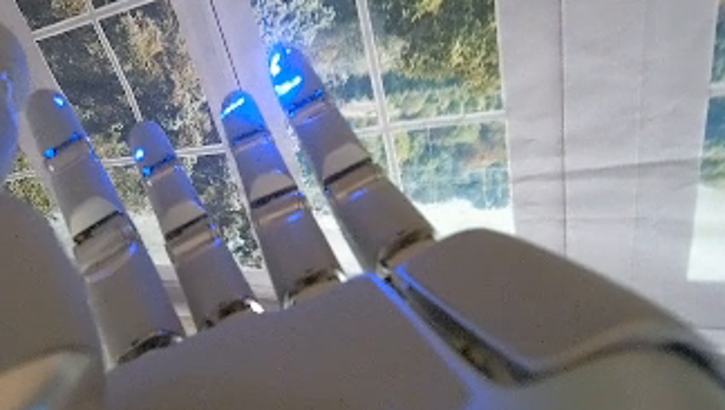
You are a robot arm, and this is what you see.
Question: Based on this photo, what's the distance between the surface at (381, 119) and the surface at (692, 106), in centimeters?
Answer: It's about 25.8 centimeters.

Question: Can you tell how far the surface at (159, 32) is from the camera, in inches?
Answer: Its depth is about 22.1 inches.

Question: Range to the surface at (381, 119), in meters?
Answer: Around 0.578 meters.

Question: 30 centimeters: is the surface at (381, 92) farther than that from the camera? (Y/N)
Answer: Y

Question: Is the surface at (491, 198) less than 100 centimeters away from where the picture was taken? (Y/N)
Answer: Y

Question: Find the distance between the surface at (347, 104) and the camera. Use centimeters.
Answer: I'd estimate 57.4 centimeters.

